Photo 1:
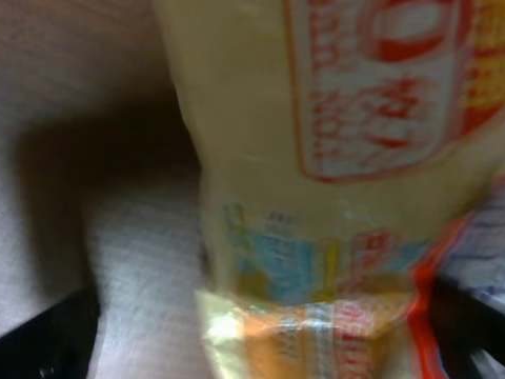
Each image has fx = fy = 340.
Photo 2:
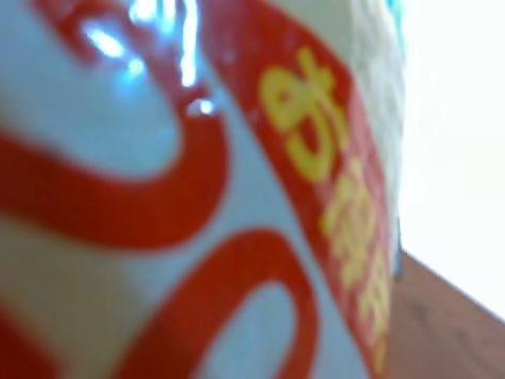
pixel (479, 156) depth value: 0.330 m
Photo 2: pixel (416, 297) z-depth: 0.456 m
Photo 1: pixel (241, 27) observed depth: 0.074 m
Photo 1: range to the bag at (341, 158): 0.083 m
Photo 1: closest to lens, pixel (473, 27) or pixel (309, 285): Pixel (473, 27)
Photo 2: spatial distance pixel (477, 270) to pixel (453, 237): 0.071 m
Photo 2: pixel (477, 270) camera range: 0.436 m
